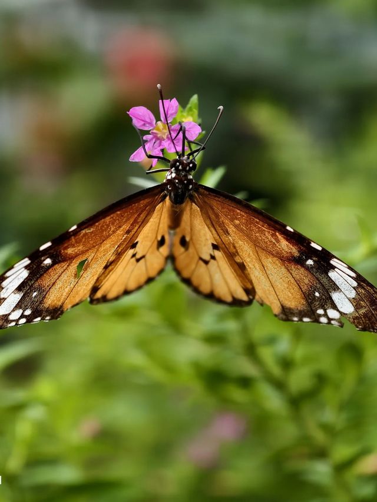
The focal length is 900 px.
what is distance of the green leaf at <142, 182> to the camera
(in metres) No need to be exact. Leave out the unit. 0.17
I want to know how far the pink flower at <160, 130> is from the camera. (in metres) No need to be exact. Leave out the unit. 0.17
